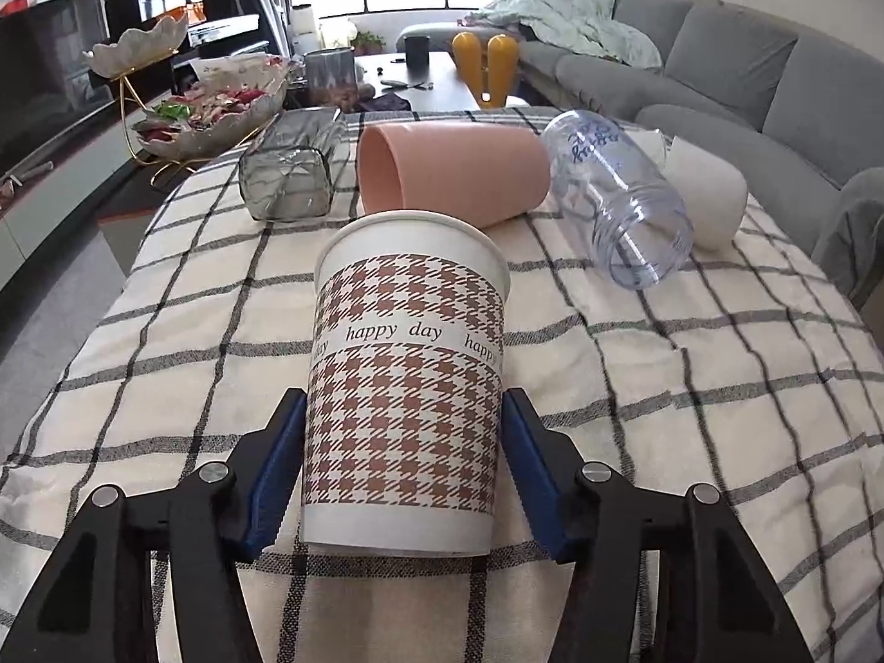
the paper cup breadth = 5 centimeters.
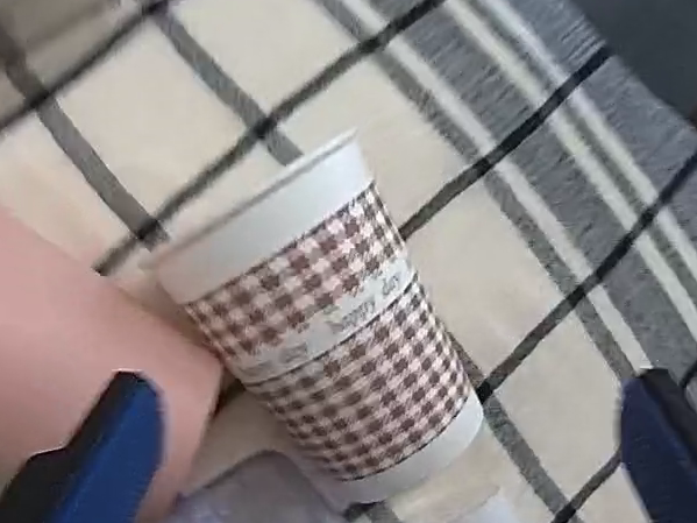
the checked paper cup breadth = 5 centimeters.
